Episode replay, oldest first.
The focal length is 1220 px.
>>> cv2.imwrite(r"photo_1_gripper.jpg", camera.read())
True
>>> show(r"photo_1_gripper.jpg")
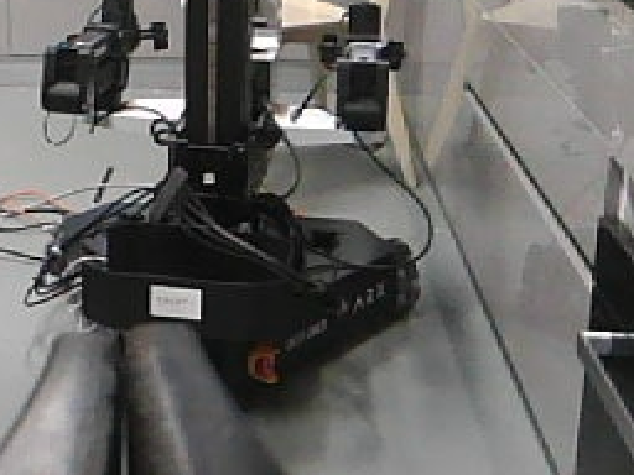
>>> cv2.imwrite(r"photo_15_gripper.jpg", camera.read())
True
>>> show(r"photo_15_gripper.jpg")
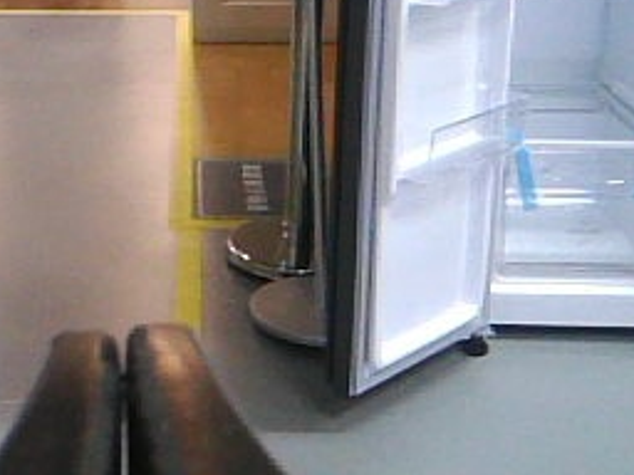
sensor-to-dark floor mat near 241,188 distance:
3.0 m
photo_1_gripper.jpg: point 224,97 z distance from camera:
2.1 m
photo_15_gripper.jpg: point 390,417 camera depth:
2.0 m
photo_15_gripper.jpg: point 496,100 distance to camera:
2.0 m
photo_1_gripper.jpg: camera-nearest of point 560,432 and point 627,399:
point 627,399
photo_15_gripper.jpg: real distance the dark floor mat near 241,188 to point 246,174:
0.1 m
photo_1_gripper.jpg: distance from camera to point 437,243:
2.8 m
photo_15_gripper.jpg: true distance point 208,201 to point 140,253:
0.4 m
